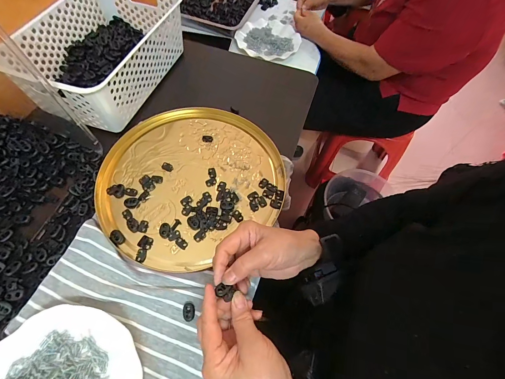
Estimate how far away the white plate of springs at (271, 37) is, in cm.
80.8
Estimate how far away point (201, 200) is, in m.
0.45
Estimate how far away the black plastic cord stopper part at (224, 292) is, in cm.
31.4
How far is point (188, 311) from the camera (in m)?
0.35
